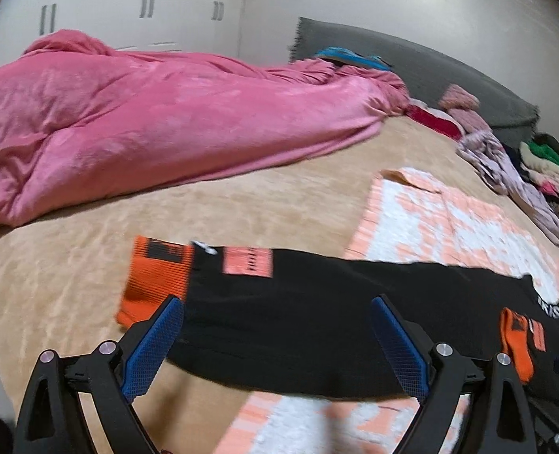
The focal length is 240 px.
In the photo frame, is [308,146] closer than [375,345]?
No

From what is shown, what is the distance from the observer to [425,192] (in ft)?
1.382

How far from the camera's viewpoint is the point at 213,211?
292 millimetres

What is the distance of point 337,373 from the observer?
0.481 ft

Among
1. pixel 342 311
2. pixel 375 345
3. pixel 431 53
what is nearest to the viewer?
pixel 375 345

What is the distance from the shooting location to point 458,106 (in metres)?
1.158

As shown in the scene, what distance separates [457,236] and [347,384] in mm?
315

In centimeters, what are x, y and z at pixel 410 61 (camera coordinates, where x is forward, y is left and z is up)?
(133.7, -100.3, 126.9)

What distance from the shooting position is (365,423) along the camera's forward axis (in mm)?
122

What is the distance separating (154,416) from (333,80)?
141.7 cm

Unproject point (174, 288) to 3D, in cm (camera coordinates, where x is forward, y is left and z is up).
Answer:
(16.7, 7.9, -4.6)

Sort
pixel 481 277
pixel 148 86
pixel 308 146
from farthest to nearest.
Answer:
1. pixel 308 146
2. pixel 148 86
3. pixel 481 277

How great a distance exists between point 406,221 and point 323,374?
260 mm

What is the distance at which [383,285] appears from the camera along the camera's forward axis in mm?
209

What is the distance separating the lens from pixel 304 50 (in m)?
1.659

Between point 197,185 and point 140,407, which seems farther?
point 197,185

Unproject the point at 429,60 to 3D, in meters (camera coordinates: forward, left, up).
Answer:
(1.258, -1.154, 1.279)

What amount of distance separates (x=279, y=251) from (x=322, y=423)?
0.503 ft

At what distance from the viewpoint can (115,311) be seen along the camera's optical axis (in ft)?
0.539

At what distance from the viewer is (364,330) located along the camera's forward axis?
0.174 metres

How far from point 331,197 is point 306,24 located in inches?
82.31

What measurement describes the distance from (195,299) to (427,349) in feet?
0.514
